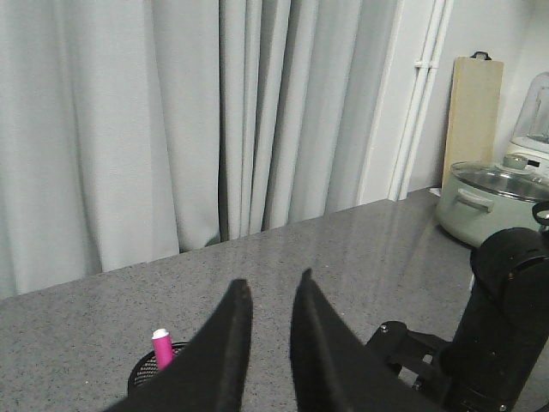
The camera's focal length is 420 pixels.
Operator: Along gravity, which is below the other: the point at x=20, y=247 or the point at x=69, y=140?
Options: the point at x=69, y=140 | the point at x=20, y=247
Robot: the point at x=20, y=247
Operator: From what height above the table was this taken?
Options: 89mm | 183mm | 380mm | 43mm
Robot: 380mm
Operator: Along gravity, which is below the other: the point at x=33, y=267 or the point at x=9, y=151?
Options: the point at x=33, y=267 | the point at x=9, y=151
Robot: the point at x=33, y=267
